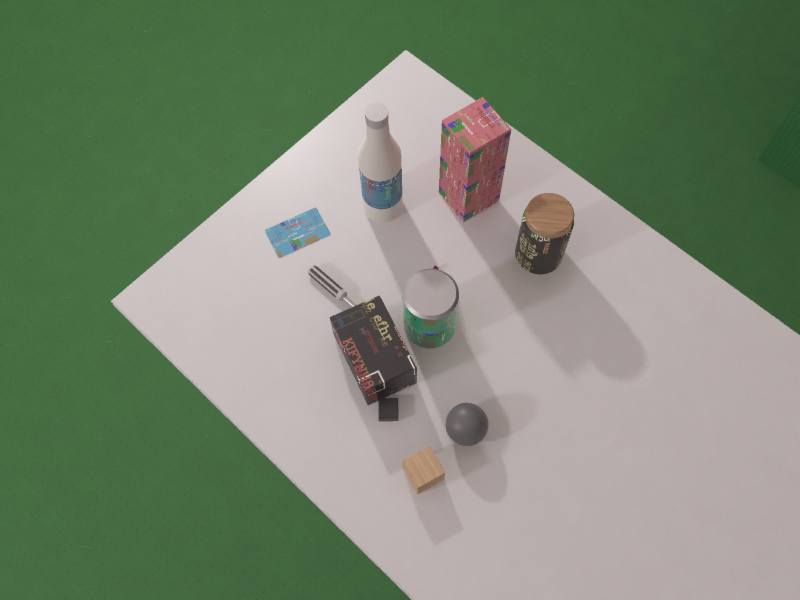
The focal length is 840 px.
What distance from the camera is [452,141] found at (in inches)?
44.56

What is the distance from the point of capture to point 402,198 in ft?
4.146

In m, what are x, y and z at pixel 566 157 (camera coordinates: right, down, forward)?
(0.424, -0.363, 2.147)

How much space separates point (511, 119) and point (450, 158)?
108.7 cm

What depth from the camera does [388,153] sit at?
1.127 m

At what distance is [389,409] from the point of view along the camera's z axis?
1.132 m

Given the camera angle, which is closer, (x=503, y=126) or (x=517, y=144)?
(x=503, y=126)

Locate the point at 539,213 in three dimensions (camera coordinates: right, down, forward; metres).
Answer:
(0.187, -0.116, 1.131)

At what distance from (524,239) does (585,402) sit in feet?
0.780

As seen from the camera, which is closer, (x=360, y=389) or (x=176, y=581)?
(x=360, y=389)

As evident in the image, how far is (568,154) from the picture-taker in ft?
7.057

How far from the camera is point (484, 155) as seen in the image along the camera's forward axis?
1.130 metres

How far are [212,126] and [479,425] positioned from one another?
1.412 metres

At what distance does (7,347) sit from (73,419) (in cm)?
25.2

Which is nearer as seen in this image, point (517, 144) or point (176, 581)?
point (517, 144)

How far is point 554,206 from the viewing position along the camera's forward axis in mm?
1135

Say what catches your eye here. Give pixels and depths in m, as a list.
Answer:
- can (430, 308): 1.089 m
- ball (467, 424): 1.080 m

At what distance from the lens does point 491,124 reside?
1.119m
